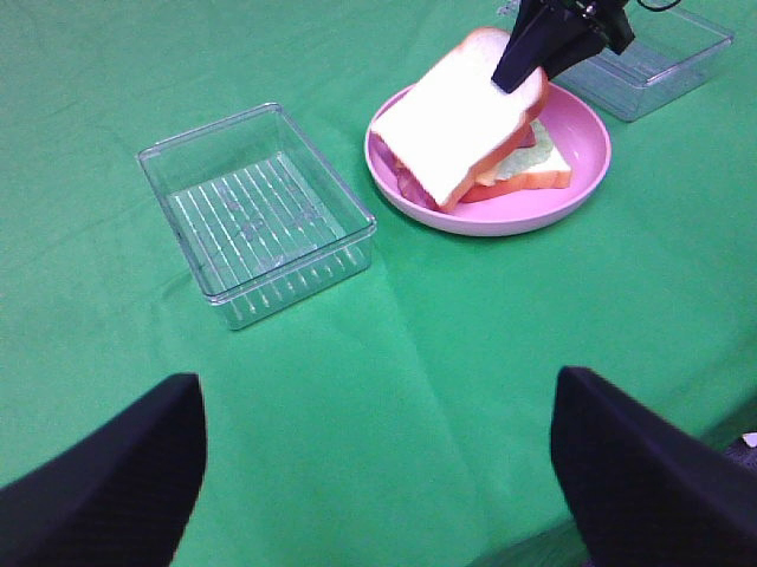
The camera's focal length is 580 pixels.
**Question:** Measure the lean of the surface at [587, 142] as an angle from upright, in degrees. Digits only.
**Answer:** 41

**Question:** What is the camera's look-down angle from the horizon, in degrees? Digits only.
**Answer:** 52

